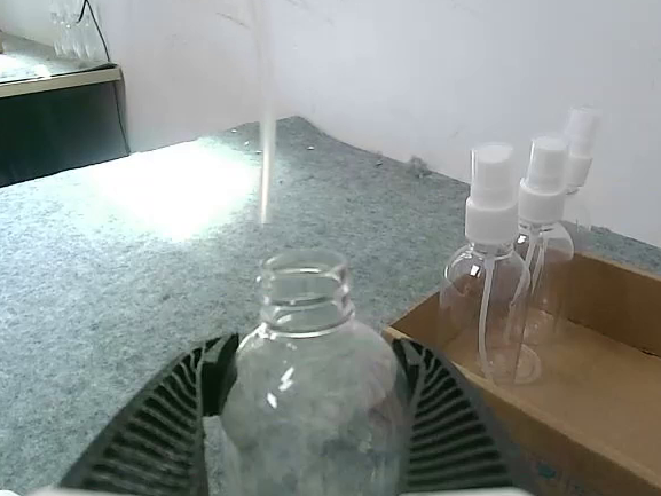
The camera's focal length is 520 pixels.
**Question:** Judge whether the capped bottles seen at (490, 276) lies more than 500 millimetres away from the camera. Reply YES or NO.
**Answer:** NO

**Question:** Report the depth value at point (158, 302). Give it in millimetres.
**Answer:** Maybe 376 millimetres.

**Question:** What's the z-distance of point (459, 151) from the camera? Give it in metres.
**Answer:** It's 0.550 metres away.

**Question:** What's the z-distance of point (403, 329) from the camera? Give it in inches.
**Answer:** It's 11.0 inches away.

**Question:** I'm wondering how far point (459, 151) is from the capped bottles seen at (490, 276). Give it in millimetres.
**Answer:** They're about 339 millimetres apart.

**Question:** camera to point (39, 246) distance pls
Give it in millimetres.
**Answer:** That's 448 millimetres.

